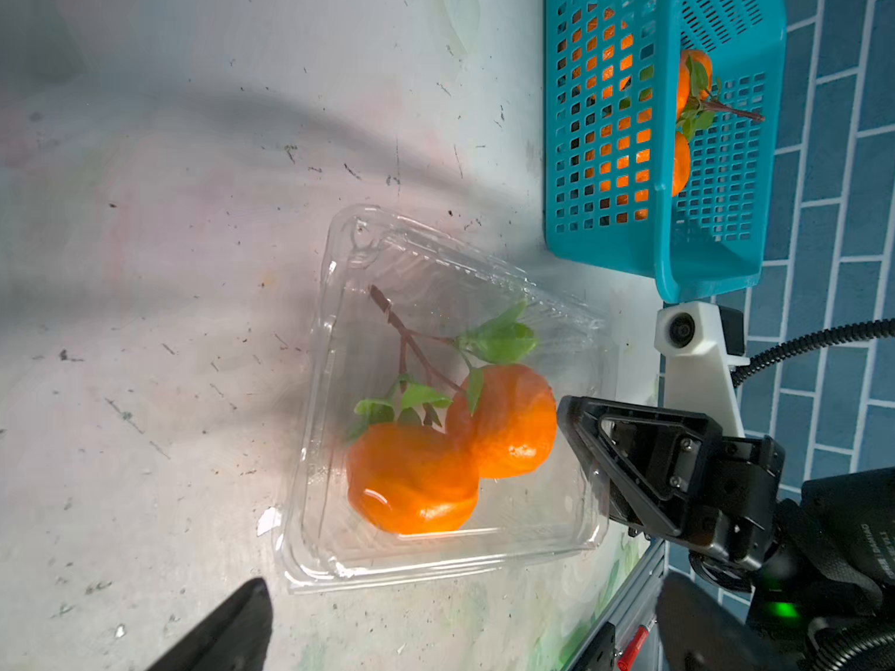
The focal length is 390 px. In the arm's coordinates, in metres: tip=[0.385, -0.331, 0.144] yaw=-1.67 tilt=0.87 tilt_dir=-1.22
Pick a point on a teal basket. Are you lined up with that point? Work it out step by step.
Teal basket: at (664, 235)
Going straight down, the gripper lands at: (262, 445)
Error right in the picture ~ 0.194 m
Error up in the picture ~ 0.098 m
Picture right, in the arm's axes = (cos(yaw), sin(yaw)) = (cos(-1.67), sin(-1.67)) = (-0.099, -0.995)
Picture up, in the arm's axes = (-sin(yaw), cos(yaw)) = (0.995, -0.099)
Move = error right * picture right + error up * picture up = 0.194 * (-0.099, -0.995) + 0.098 * (0.995, -0.099) = (0.078, -0.203) m
Goal = tip + move = (0.385, -0.331) + (0.078, -0.203) = (0.463, -0.534) m
Distance to move = sqrt(0.078**2 + (-0.203)**2) = 0.217 m
Lined up (within 0.02 m)? 0.217 >= 0.02, so no
